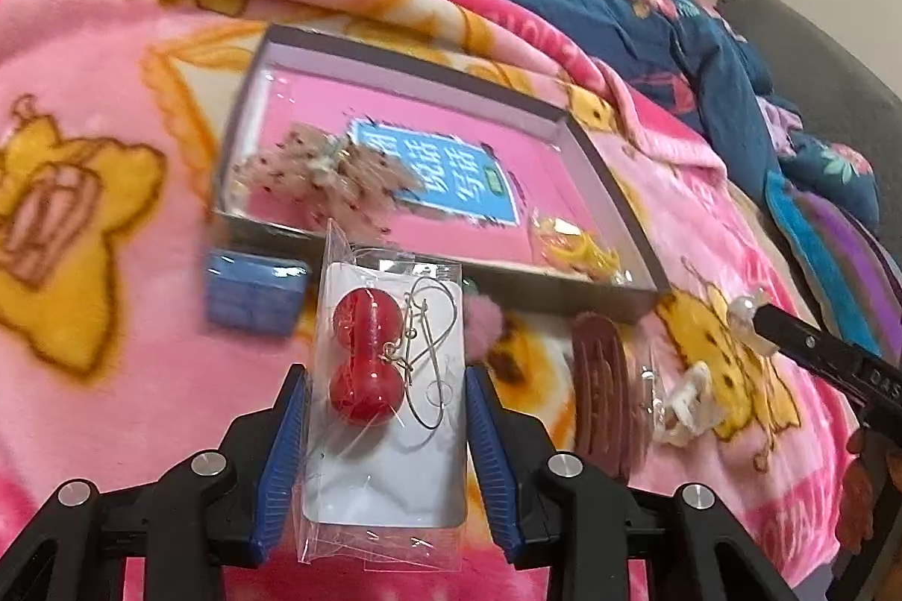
Prompt: If the pinkish sparkly ornament stays put and the dark red hair clip seen at (606, 390) is nudged sideways toward it, is the dark red hair clip seen at (606, 390) nudged left or right?
A: right B: left
Response: B: left

Prompt: Suppose the pinkish sparkly ornament is moved to where the white clip seen at (683, 396) now sits. Which way does it go in the image, left or right?
A: right B: left
Response: A: right

